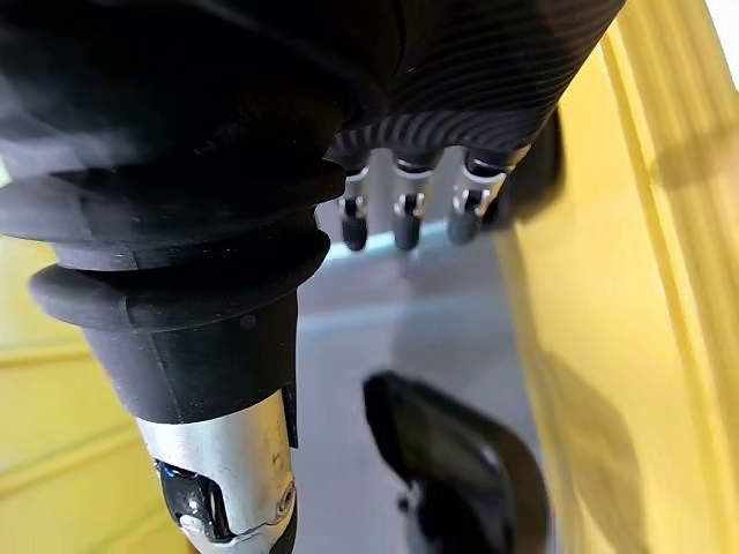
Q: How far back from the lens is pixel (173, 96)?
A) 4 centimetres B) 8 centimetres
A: A)
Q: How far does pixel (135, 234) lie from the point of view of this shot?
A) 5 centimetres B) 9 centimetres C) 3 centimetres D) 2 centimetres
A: A)
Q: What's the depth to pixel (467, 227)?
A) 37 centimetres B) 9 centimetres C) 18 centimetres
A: C)
